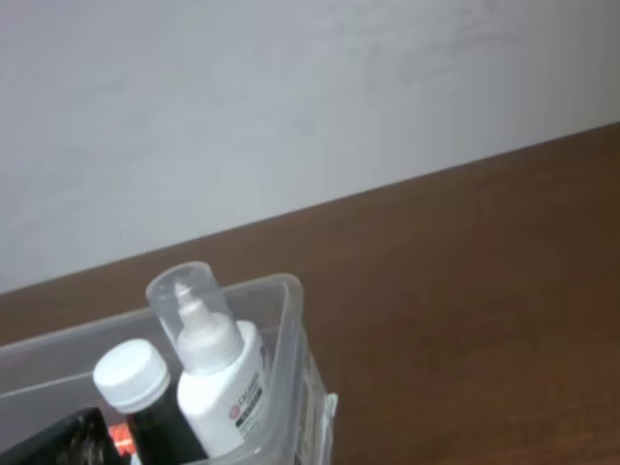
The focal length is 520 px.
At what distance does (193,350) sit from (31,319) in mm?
475

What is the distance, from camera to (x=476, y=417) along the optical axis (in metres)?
0.293

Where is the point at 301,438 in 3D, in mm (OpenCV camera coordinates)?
(-4, 105, 263)

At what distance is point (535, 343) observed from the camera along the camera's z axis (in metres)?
0.325

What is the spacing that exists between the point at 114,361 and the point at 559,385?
0.805ft

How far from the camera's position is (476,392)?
30.9cm

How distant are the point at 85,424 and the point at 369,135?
1.797 feet

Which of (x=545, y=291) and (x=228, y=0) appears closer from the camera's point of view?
(x=545, y=291)

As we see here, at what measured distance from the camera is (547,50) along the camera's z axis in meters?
0.545

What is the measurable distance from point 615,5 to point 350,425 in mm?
504

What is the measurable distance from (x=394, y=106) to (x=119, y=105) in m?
0.312

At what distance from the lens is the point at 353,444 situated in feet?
1.014

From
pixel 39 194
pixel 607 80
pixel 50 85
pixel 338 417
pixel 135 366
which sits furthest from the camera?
pixel 39 194

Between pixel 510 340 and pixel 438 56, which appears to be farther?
pixel 438 56

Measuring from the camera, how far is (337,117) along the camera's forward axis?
0.599 meters

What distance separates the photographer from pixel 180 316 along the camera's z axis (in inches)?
9.59

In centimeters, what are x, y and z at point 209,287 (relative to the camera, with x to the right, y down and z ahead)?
(-4.6, 2.6, 24.8)

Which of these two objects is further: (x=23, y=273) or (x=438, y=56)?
(x=23, y=273)

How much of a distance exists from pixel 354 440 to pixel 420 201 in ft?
1.013

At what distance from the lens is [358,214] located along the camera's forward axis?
0.583 m

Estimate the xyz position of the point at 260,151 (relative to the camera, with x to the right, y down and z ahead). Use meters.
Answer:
(-0.057, -0.095, 0.625)

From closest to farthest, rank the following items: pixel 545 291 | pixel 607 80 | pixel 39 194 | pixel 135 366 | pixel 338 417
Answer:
pixel 135 366 → pixel 338 417 → pixel 545 291 → pixel 607 80 → pixel 39 194

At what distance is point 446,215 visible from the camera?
51.1 centimetres
